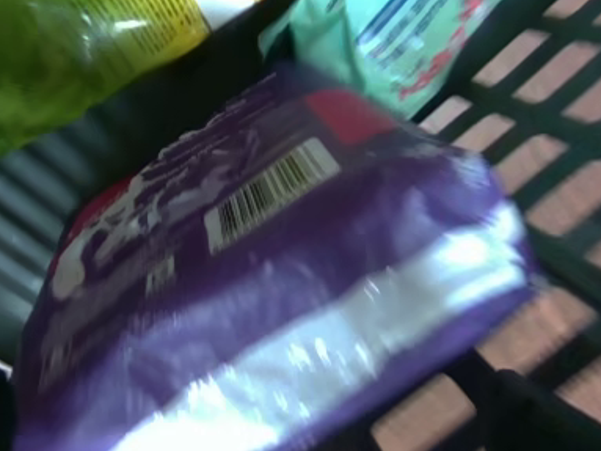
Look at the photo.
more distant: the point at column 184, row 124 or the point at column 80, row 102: The point at column 184, row 124
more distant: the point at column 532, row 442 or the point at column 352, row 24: The point at column 352, row 24
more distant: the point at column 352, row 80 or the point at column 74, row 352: The point at column 352, row 80
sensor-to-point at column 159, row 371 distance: 4 inches
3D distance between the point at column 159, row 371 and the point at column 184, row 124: 5 inches
